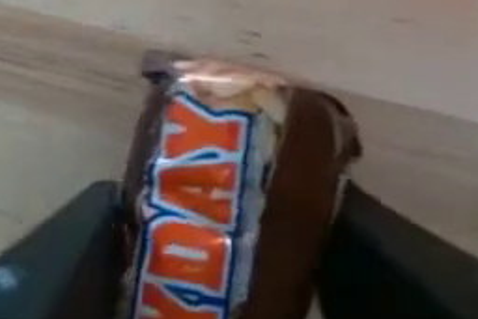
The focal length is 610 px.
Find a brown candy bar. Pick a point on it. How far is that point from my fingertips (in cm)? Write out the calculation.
Where the fingertips would meet: at (229, 212), depth ≈ 10.9 cm
Brown candy bar: at (243, 148), depth ≈ 8.6 cm
Forward = object depth − fingertip depth = 8.6 − 10.9 = -2.3 cm
Right of the fingertips ≈ 0.0 cm
Down from the fingertips ≈ -1.3 cm
Total distance = √(forward² + right² + down²) = √((-2.3)² + 0.0² + (-1.3)²) = 2.6 cm
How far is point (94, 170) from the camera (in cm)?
11.8
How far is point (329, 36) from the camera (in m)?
0.114
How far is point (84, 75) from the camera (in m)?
0.120
